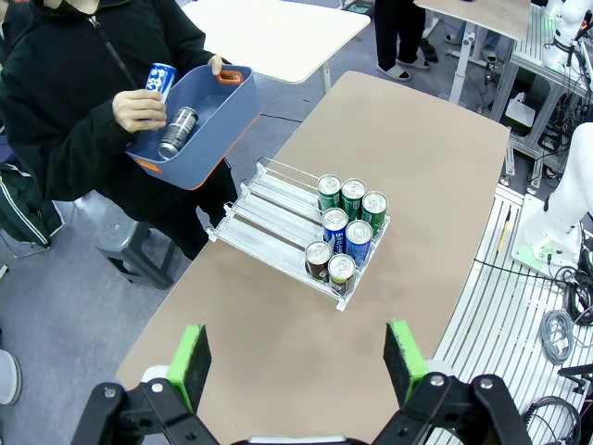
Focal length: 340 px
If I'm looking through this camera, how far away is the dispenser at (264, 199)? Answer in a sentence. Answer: The dispenser at (264, 199) appears at a camera distance of 33.8 in.
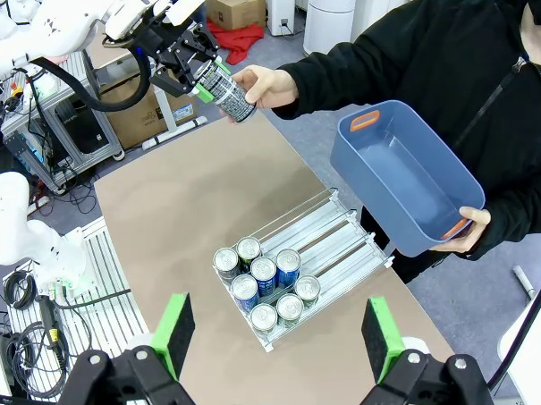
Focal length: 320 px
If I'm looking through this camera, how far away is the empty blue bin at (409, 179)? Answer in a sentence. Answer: The empty blue bin at (409, 179) appears at a camera distance of 24.7 in.
